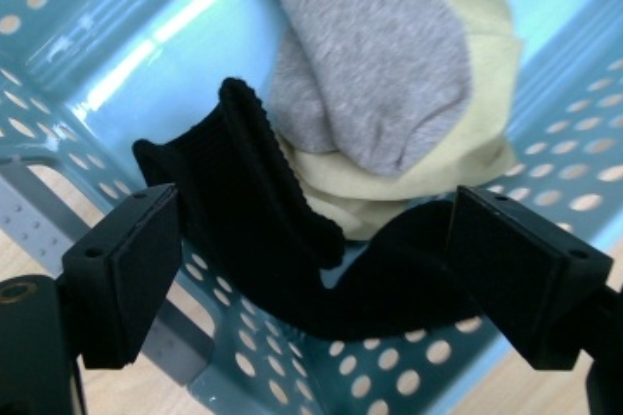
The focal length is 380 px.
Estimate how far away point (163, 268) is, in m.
0.091
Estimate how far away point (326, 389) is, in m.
0.156
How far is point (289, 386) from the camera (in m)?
0.137
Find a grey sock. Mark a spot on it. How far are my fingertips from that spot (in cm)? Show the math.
Where the fingertips would meet: pixel (322, 214), depth ≈ 11.2 cm
Grey sock: pixel (369, 97), depth ≈ 15.7 cm
Ahead = object depth - fingertip depth = 15.7 - 11.2 = 4.5 cm
Right of the fingertips ≈ 2.4 cm
Down from the fingertips ≈ -4.8 cm
Straight-line distance = √(ahead² + right² + down²) = √(4.5² + 2.4² + (-4.8)²) = 7.0 cm
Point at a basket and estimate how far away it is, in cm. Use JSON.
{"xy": [61, 78], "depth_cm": 16.9}
